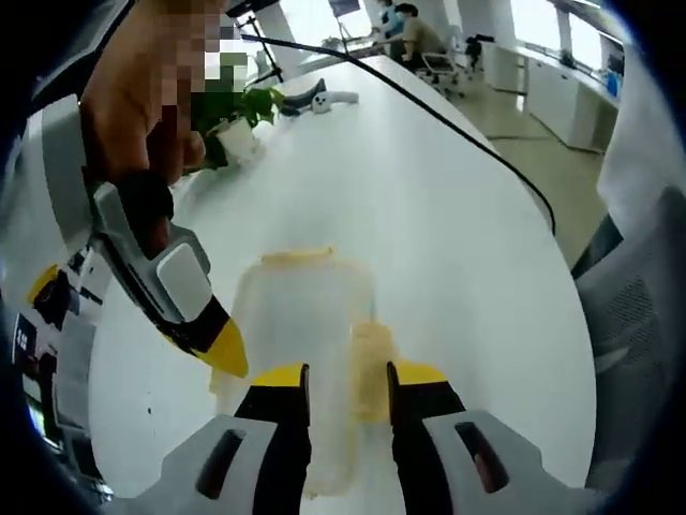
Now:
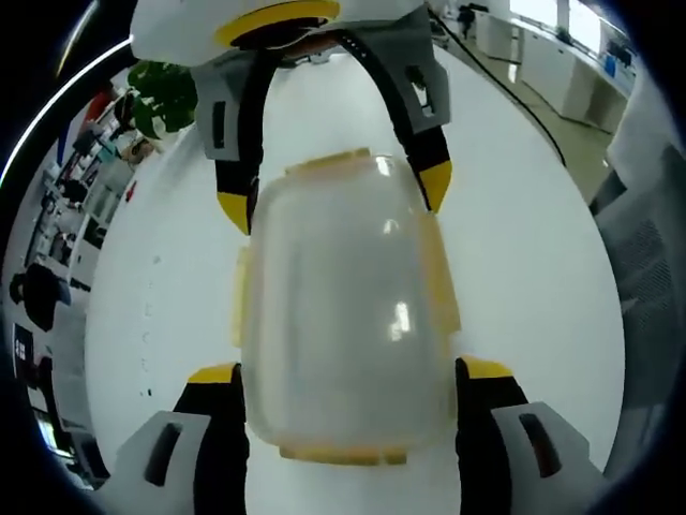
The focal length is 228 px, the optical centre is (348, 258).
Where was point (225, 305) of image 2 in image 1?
hidden
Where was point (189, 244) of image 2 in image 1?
hidden
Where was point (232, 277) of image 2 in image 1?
hidden
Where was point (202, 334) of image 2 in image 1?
[196, 373]
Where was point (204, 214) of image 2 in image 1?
hidden
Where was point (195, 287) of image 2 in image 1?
hidden
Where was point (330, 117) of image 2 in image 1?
[317, 182]
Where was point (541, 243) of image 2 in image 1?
[502, 320]
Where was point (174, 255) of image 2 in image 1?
hidden
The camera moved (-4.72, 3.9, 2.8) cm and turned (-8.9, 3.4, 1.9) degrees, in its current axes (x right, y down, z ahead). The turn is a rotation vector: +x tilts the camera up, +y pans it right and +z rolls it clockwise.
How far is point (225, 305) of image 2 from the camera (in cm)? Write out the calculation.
In image 1: hidden, so can't triangulate
Depth ≈ 20.4 cm
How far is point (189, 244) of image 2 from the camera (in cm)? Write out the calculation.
In image 1: hidden, so can't triangulate
Depth ≈ 25.8 cm
